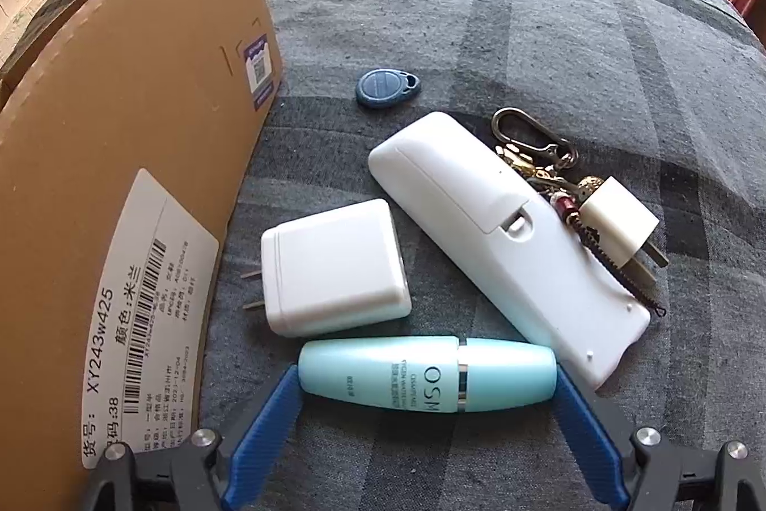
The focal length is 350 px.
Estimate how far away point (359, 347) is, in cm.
11.1
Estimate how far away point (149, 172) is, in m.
0.08
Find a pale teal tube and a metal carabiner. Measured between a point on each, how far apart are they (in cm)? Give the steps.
Pale teal tube: at (412, 374), depth: about 10.5 cm
Metal carabiner: at (567, 159), depth: about 14.9 cm
Offset across the image: about 11.0 cm
Depth offset = 14.9 - 10.5 = 4.4 cm
Total distance = sqrt(offset across the image^2 + depth offset^2) = sqrt(11.0^2 + 4.4^2) = 11.8 cm
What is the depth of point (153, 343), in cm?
8.9
